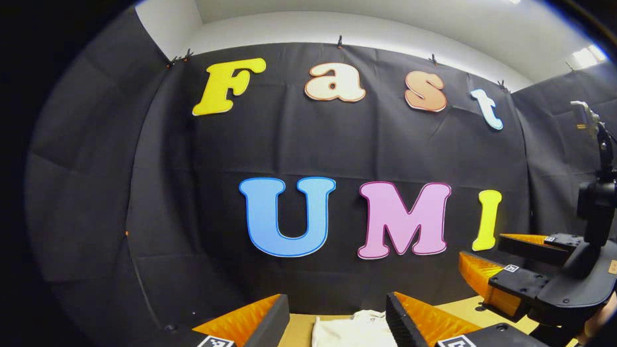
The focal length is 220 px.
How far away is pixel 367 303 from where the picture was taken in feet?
2.26

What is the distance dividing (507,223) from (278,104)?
117.6cm

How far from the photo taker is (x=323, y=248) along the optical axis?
2.458ft

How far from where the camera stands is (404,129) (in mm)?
772

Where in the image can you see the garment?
[354, 341]

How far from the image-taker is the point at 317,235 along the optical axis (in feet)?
2.39

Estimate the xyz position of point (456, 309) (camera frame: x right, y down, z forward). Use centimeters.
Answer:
(63.9, 67.3, 57.1)

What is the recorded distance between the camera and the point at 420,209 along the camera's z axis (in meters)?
0.71

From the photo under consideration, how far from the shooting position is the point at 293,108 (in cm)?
82.1

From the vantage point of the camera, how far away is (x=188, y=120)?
2.736 feet

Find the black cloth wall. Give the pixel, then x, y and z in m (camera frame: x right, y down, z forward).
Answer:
(181, 175), at (-0.546, -0.008, 0.792)

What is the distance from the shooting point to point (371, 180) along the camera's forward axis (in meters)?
0.76

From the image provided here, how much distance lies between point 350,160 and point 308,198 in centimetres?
22.1

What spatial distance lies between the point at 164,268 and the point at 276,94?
0.95 metres

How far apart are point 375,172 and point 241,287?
0.80 metres

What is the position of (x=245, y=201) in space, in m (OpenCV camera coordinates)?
(-0.246, 0.116, 0.789)
